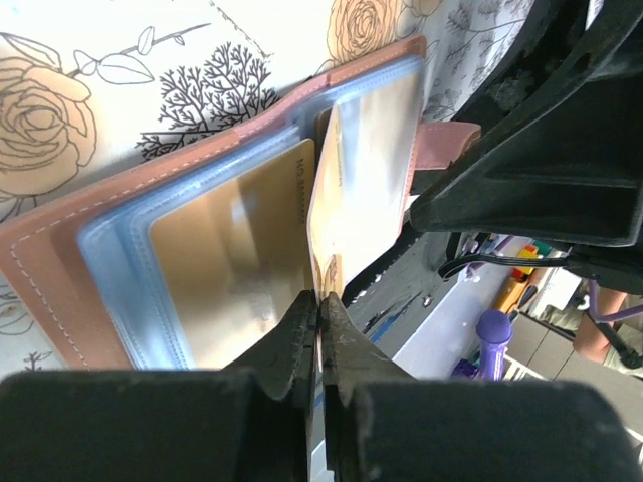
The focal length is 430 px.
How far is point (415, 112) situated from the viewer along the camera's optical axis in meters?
0.179

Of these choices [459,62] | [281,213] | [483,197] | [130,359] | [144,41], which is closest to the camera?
[144,41]

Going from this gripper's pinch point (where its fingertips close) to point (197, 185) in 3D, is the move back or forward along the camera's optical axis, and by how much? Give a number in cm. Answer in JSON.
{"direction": "back", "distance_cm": 3.9}

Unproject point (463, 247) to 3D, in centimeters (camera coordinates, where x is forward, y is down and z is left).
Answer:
(32.8, 0.5, -10.8)

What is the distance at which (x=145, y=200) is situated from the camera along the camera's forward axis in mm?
101

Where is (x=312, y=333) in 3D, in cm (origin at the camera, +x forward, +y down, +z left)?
(10.5, 2.3, 0.2)

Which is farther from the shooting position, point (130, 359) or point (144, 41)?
point (130, 359)

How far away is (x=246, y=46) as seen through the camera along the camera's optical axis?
109 millimetres

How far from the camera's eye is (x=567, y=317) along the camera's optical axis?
1.328 meters

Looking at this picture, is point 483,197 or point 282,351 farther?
point 483,197

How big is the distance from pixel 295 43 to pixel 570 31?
0.125 meters

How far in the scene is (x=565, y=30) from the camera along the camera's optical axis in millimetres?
175

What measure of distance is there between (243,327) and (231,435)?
12.1cm

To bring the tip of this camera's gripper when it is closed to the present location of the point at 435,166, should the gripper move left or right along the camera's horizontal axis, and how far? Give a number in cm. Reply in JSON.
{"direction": "right", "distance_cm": 5.4}

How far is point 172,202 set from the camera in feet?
0.348

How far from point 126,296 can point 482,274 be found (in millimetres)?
445

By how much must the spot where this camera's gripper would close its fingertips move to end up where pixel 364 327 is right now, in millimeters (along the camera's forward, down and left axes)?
(122, 34, -28)

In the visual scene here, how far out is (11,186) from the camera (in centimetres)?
8.2

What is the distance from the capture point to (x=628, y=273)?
0.290m

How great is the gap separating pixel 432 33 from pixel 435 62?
0.048 feet

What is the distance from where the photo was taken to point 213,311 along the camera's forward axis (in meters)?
0.134

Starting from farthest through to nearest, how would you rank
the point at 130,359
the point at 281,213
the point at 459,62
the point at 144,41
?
the point at 459,62 → the point at 281,213 → the point at 130,359 → the point at 144,41

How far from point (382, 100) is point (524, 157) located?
0.058 m

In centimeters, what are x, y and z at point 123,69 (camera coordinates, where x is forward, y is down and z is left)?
(8.8, -3.5, 4.1)

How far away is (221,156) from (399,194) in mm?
104

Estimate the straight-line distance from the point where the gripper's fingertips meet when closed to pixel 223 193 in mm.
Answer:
52

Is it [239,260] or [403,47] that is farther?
[403,47]
